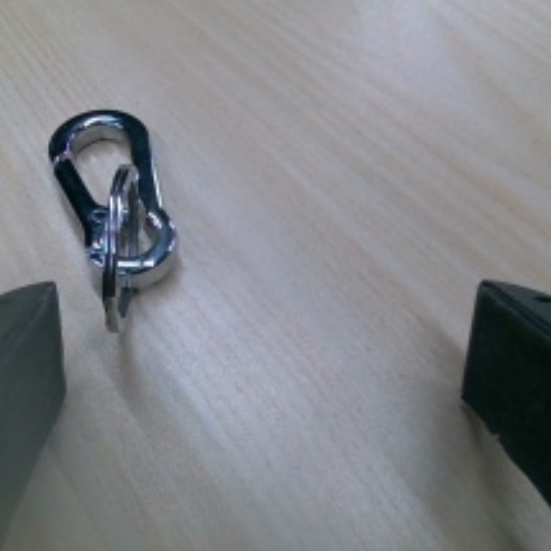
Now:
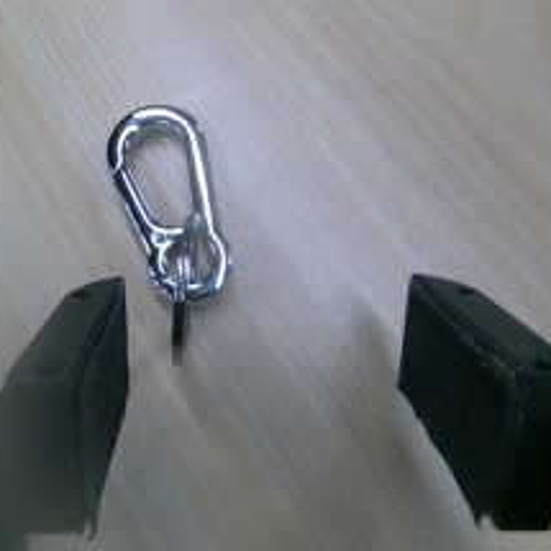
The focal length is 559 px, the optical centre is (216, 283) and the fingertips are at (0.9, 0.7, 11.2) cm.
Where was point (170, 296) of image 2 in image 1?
[101, 265]
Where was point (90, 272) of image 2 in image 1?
[22, 266]
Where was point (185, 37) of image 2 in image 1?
[133, 67]
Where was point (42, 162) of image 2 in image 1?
out of view
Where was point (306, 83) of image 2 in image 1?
[251, 101]
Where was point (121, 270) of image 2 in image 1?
[55, 259]
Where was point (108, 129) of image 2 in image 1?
[53, 136]
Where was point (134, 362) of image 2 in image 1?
[68, 354]
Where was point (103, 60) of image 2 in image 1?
[53, 85]
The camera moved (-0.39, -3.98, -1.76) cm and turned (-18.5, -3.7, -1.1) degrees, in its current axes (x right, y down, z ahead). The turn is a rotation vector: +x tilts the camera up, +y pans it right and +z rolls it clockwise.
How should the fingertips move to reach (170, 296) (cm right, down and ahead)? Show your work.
Same point in image 1: (101, 265)
Lens distortion: small
Without the rotation = (101, 265) rotated by (18.5, 3.7, 1.1) degrees = (134, 75)
Parallax in y = 75 − 296 = -221 px
Pixels from centre = 75 − 283 = -208 px
Depth = (focal length × move down − pixels from centre × move ahead) ÷ parallax = (559 × (-3.98) − (-208) × (-1.76)) ÷ (-221) = (-2224.82 − 366.08) ÷ (-221) = -2590.9 ÷ (-221) = 11.7 cm
Right of the camera = (x − centre x) × depth ÷ focal length = (170 − 216) × 11.7 ÷ 559 = -1.0 cm
Down from the camera = (y − centre y) × depth ÷ focal length = (296 − 283) × 11.7 ÷ 559 = 0.3 cm
From the fingertips = (right, down, depth) − fingertips = (-1.0, 0.3, 11.7) − (0.9, 0.7, 11.2) = (-1.9, -0.4, 0.5) cm
If I closed now, would that point be between the fingertips? maybe
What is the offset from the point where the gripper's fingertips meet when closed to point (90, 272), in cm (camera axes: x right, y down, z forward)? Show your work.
Same point in image 1: (22, 266)
Lens distortion: small
Without the rotation = (22, 266) rotated by (18.5, 3.7, 1.1) degrees = (53, 76)
Parallax in y = 76 − 272 = -196 px
Pixels from centre = 76 − 283 = -207 px
Depth = (focal length × move down − pixels from centre × move ahead) ÷ parallax = (559 × (-3.98) − (-207) × (-1.76)) ÷ (-196) = (-2224.82 − 364.32) ÷ (-196) = -2589.14 ÷ (-196) = 13.2 cm
Right of the camera = (x − centre x) × depth ÷ focal length = (90 − 216) × 13.2 ÷ 559 = -3.0 cm
Down from the camera = (y − centre y) × depth ÷ focal length = (272 − 283) × 13.2 ÷ 559 = -0.3 cm
From the fingertips = (right, down, depth) − fingertips = (-3.0, -0.3, 13.2) − (0.9, 0.7, 11.2) = (-3.9, -1.0, 2.0) cm
If I closed now, would that point be between the fingertips? no
